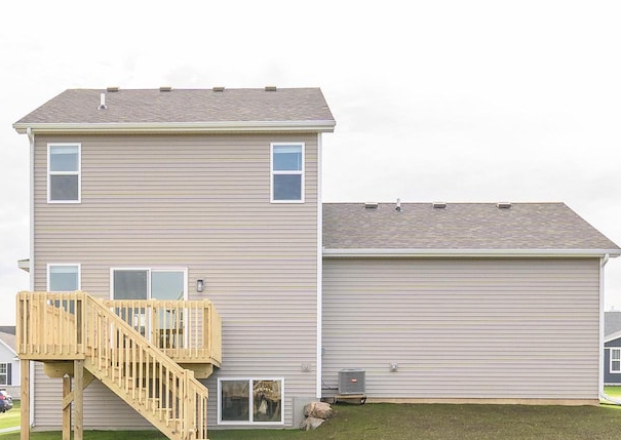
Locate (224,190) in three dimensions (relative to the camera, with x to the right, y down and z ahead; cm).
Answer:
(-195, -67, 1783)

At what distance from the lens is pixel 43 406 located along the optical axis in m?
17.8

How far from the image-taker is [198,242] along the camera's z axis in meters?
17.8

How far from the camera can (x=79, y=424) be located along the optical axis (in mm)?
14539

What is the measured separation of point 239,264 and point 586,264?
8.43m

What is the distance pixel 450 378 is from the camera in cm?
1887

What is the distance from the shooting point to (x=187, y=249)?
17.8 metres

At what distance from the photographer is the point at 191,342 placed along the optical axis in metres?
16.3

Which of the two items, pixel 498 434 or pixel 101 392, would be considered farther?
pixel 101 392

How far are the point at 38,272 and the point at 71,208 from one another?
161 cm

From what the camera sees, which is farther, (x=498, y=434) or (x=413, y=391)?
(x=413, y=391)

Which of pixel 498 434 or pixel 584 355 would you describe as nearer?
pixel 498 434

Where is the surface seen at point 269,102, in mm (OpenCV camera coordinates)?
(-1033, -2969, 19792)

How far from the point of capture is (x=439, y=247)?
18929 millimetres

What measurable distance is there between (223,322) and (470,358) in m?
6.05

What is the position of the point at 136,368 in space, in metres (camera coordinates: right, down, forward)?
(-3.32, 2.83, 14.92)

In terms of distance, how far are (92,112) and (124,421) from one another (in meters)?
7.20

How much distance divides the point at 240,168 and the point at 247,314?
10.8 feet

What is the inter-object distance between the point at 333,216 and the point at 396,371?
180 inches

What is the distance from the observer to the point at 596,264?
19112 mm

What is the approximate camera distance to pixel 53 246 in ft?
58.3
